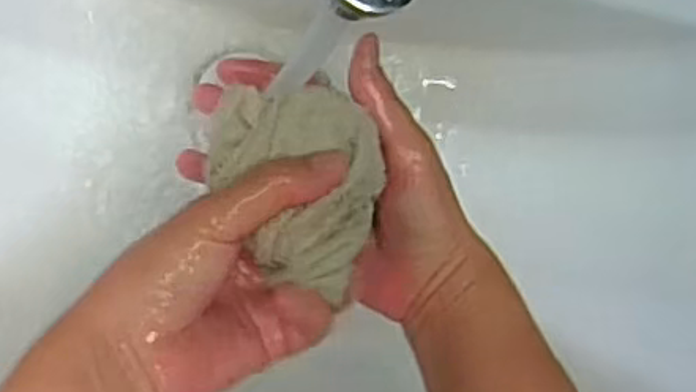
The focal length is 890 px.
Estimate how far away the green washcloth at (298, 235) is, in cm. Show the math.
Edges: (328, 82), (330, 305)
Real span: about 9.4 cm
Span in the image = sqrt((330 - 328)^2 + (305 - 82)^2) = 223 px
Depth = focal length * real span / span in the image = 890 * 9.4 / 223 = 37.5 cm
